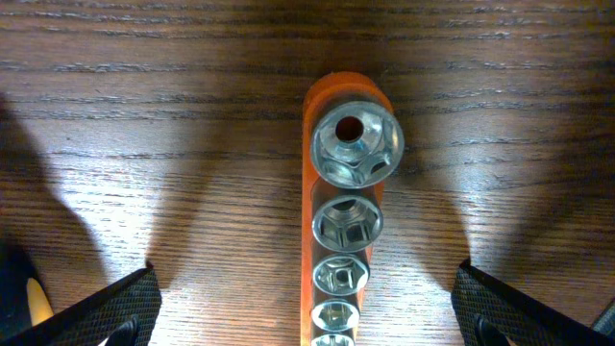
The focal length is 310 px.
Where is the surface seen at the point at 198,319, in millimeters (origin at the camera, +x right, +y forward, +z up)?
(-38, 107, -50)

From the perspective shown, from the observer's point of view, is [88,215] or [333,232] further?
[88,215]

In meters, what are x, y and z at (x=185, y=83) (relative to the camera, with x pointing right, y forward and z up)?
(-0.027, 0.069, 0.020)

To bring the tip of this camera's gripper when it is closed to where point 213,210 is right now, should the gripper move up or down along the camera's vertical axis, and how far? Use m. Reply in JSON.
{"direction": "up", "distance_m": 0.024}

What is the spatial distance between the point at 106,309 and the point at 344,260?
0.056 meters

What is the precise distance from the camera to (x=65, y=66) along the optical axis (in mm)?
67

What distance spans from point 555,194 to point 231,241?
89 millimetres

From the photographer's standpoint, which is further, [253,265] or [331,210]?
[253,265]

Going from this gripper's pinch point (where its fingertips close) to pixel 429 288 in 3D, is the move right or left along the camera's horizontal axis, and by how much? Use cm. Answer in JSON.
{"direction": "right", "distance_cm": 3.9}

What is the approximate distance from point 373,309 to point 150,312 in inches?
2.72

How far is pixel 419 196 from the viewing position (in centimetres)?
8.2

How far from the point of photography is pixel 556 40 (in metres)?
0.064

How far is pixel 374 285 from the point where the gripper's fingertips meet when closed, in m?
0.022

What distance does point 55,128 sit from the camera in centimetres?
7.4

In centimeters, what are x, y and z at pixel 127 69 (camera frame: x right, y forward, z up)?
(-4.0, 6.8, 2.3)

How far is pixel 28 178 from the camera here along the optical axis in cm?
8.1

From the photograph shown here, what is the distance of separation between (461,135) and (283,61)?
4.5 cm

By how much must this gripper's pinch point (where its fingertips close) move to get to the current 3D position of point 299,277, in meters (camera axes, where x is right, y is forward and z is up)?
(-0.002, 0.001, 0.002)

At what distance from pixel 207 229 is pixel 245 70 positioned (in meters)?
0.046

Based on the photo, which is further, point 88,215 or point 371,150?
point 88,215

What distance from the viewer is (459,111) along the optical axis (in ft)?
0.234

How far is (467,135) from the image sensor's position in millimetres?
74

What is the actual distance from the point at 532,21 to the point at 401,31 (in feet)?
0.087

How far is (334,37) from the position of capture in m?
0.064

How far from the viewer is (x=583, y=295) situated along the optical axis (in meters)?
0.099
